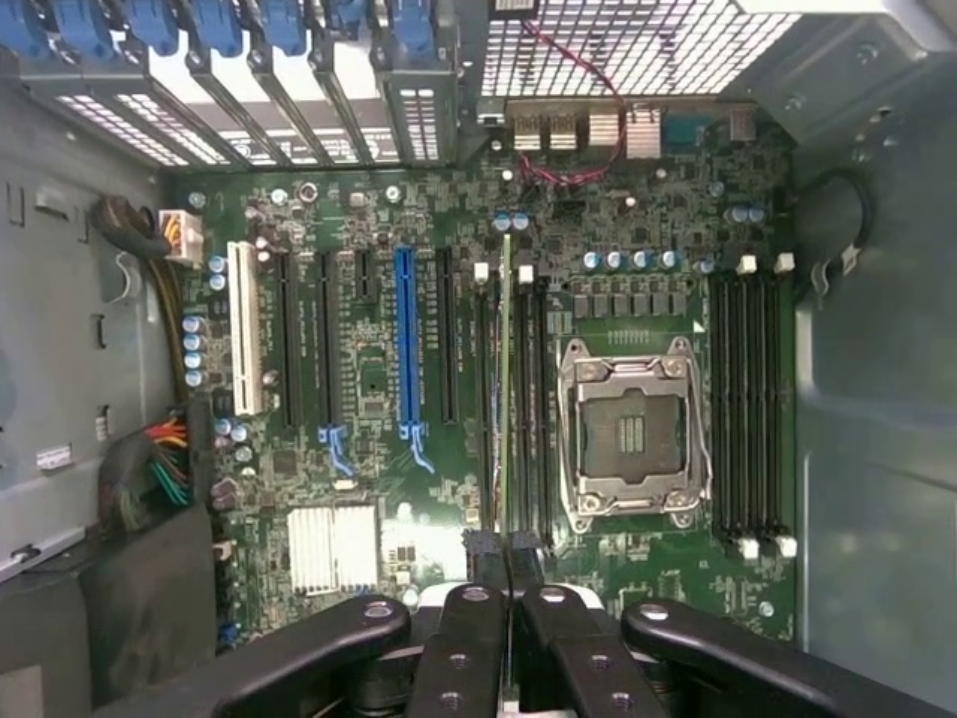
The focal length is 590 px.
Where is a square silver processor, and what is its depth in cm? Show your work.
Pixel: (630, 410)
Edge pixels: (630, 357), (633, 514)
Size in pixels = √((633 - 630)² + (514 - 357)²) = 157 px
True size ≈ 8.3 cm
Distance = focal length · true size / size in pixels = 590 · 8.3 / 157 = 31.2 cm
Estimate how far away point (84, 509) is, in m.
0.228
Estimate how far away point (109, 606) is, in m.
0.202
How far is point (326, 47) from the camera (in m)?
0.193
